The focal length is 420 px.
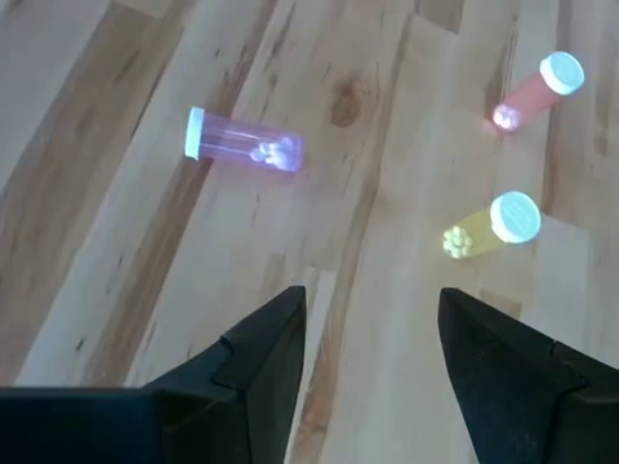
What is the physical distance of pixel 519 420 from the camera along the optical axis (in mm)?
66

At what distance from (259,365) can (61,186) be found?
0.204 m

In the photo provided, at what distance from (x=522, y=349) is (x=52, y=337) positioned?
0.211 metres

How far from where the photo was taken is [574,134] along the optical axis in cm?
31.5

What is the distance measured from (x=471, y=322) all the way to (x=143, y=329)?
0.177 m

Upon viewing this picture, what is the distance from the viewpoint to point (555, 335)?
26.3cm

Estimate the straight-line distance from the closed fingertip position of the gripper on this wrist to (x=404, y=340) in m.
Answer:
0.144

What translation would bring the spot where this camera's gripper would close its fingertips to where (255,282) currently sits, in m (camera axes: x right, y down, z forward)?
(-0.048, 0.008, 0.124)

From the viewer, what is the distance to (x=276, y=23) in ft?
0.919

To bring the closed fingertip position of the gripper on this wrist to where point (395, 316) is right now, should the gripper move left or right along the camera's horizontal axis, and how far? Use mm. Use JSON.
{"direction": "right", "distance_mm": 32}

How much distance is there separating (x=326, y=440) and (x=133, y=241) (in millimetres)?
145

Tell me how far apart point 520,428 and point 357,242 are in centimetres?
18.7

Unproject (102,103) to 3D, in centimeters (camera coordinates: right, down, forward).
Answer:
(-11.4, -7.1, 24.0)

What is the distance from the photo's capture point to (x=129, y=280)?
21.9 cm

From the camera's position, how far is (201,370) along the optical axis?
63mm

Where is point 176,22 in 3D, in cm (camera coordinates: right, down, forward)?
(-8.2, -12.9, 26.4)

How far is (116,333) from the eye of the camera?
211mm

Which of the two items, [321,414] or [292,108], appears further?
[292,108]

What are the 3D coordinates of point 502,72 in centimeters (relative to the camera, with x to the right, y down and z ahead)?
(15.1, -12.4, 31.4)

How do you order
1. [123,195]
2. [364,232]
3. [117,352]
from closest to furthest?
[117,352] → [123,195] → [364,232]

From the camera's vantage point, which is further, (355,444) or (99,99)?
(99,99)

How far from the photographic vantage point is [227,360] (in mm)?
66

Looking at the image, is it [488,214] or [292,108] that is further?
[292,108]

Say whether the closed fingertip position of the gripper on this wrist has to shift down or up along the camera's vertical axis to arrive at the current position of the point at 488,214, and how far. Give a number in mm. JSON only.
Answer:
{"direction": "up", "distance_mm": 29}

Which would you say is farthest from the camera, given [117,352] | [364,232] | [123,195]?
[364,232]

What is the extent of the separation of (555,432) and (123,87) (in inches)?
10.25

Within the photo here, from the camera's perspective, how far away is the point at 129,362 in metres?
0.209
